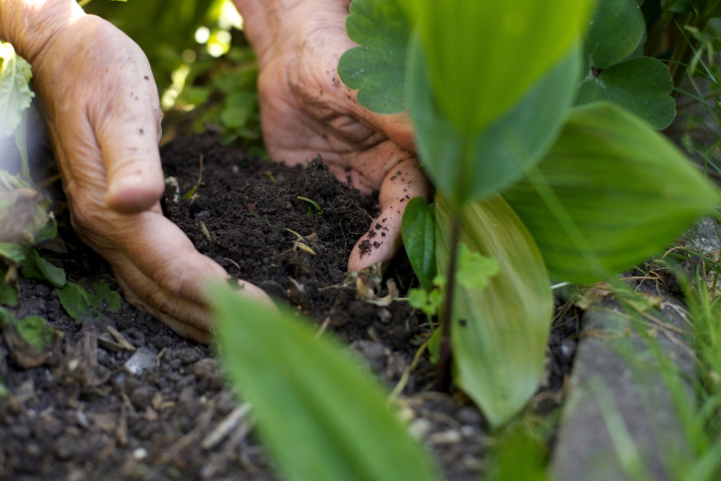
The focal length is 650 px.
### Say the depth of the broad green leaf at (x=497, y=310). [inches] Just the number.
13.2

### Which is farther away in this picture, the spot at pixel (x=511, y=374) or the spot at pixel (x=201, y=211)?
spot at pixel (x=201, y=211)

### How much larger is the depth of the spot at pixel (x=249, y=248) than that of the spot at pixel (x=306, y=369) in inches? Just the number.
5.7

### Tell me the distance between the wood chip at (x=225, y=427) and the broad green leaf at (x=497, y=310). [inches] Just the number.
5.8

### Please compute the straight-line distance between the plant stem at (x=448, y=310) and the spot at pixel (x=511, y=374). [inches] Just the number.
1.7

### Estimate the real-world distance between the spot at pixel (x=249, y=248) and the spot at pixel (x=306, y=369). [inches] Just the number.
6.3

